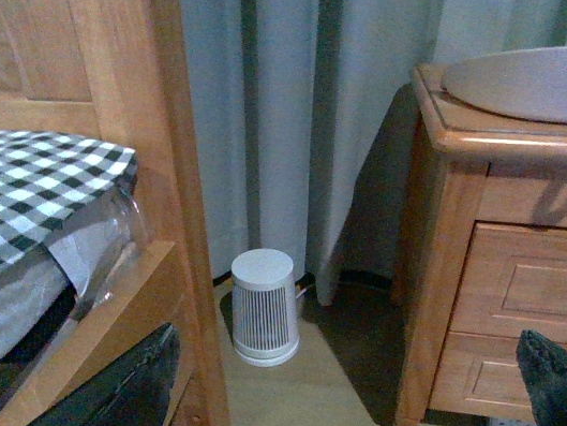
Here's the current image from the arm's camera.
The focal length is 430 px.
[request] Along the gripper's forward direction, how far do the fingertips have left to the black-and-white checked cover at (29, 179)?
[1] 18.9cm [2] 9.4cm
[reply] [1]
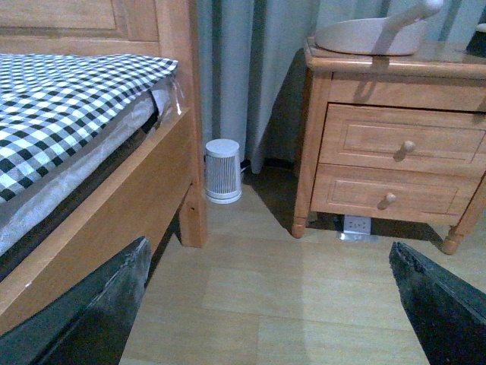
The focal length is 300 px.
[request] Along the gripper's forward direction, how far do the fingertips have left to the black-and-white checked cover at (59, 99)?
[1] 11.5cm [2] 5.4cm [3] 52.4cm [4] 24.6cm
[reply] [4]
